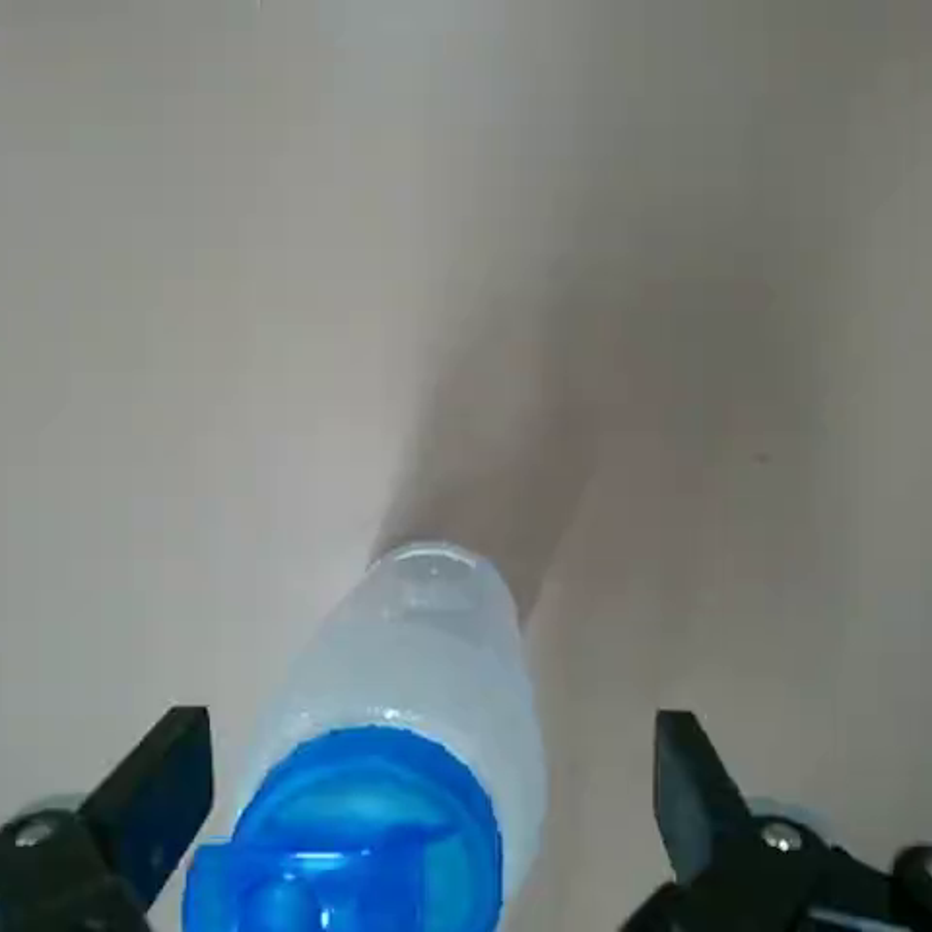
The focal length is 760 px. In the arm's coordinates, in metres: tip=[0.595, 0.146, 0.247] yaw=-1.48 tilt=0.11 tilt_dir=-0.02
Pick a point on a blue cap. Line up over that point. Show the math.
Blue cap: pixel (367, 833)
Spot straight below the gripper: (454, 618)
Offset right in the image ~ -0.014 m
Offset up in the image ~ -0.022 m
Image right, in the arm's axes = (cos(yaw), sin(yaw)) = (cos(-1.48), sin(-1.48)) = (0.091, -0.996)
Image up, in the arm's axes = (-sin(yaw), cos(yaw)) = (0.996, 0.091)
Move = offset right * image right + offset up * image up = -0.014 * (0.091, -0.996) + (-0.022) * (0.996, 0.091) = (-0.023, 0.012) m
New position = tip + move = (0.595, 0.146) + (-0.023, 0.012) = (0.572, 0.158) m
Distance to move = sqrt((-0.023)**2 + 0.012**2) = 0.026 m
Already lined up (within 0.02 m)? 0.026 >= 0.02, so no
